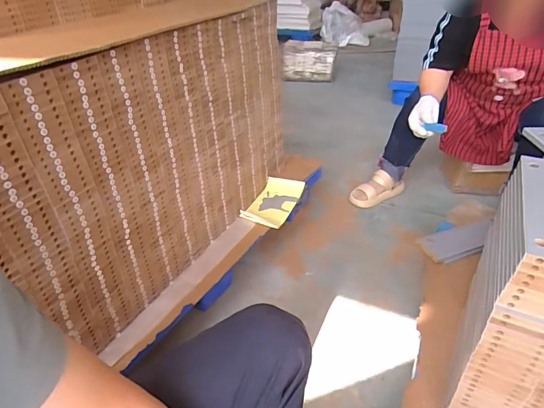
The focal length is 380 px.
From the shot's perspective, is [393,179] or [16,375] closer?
[16,375]

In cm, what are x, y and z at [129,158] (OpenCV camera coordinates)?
(-26.5, -8.4, 71.4)

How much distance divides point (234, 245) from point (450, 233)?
56.3cm

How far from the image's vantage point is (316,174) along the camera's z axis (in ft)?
4.420

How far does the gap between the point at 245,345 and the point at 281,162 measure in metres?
0.961

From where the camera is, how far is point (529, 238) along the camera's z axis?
24.74 inches

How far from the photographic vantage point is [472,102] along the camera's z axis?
3.869ft

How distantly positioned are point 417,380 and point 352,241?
22.75 inches

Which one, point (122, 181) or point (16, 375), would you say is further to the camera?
point (122, 181)

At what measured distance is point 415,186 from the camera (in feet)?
4.664

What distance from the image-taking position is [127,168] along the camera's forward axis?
71.7 cm

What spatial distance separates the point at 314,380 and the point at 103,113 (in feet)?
2.549

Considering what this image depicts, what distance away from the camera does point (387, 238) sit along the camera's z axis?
48.71 inches

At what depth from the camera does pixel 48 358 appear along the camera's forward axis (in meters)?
0.259

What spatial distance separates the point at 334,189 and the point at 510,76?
0.664 metres

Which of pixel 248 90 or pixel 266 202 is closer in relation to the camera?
pixel 248 90

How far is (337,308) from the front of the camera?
1027mm

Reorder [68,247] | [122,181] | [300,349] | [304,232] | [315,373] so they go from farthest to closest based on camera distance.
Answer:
[304,232]
[315,373]
[122,181]
[68,247]
[300,349]

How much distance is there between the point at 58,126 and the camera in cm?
57.2

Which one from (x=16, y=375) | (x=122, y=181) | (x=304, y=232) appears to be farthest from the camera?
(x=304, y=232)

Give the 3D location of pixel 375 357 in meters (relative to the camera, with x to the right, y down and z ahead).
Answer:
(0.259, 0.385, 0.963)

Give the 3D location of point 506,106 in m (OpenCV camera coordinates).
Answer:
(0.681, -0.284, 1.117)

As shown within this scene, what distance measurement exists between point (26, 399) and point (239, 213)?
2.893 feet
